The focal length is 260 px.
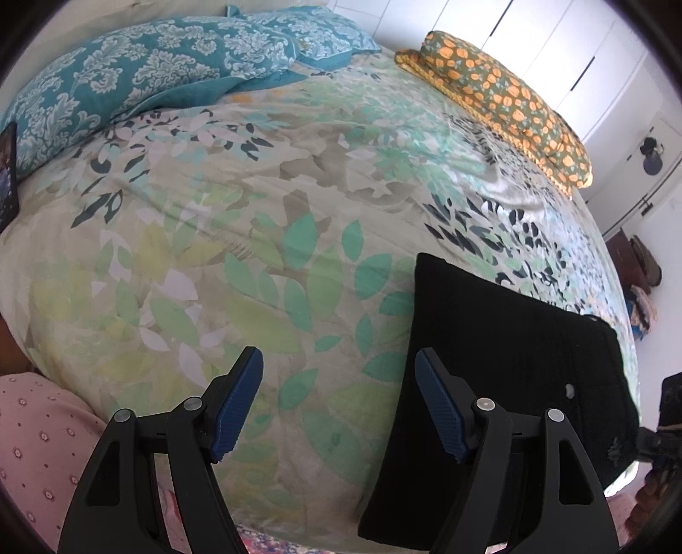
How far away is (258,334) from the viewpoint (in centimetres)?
18.8

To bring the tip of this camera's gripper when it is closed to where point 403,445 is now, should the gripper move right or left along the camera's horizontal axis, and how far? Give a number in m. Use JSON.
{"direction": "right", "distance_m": 0.047}

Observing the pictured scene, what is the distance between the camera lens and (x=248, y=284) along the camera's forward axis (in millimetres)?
206

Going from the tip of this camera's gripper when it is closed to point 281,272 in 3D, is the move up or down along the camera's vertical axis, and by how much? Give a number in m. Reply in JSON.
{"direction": "up", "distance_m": 0.043}

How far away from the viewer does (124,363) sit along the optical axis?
137 mm

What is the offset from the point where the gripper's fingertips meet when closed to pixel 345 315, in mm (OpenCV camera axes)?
(6, -7, 89)

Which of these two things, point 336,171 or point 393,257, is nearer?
point 393,257

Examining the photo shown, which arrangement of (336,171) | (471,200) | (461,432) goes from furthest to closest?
(471,200) > (336,171) > (461,432)

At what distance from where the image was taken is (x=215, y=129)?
297 mm

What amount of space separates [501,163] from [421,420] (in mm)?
736

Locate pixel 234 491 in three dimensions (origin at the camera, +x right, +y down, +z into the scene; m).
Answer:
(-0.068, 0.138, 0.122)

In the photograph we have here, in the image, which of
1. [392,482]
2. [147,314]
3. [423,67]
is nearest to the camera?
[392,482]

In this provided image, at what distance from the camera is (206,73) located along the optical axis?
0.311 meters

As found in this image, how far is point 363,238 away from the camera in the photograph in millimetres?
273

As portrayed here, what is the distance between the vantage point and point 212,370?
0.161m

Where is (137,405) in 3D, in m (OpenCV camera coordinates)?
(-0.137, 0.085, 0.127)

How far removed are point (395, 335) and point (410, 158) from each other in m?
0.326

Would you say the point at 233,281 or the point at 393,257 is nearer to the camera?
the point at 233,281

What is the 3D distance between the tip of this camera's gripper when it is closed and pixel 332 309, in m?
0.089

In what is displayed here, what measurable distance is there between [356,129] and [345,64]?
0.488 metres

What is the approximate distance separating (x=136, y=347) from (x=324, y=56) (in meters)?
0.819

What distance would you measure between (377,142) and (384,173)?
0.085 meters

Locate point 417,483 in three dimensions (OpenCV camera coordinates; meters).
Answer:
(0.057, 0.142, 0.139)

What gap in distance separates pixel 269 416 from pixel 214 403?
101mm

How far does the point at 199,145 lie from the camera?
27.2 centimetres

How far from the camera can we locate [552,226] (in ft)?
1.673

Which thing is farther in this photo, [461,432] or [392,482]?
[392,482]
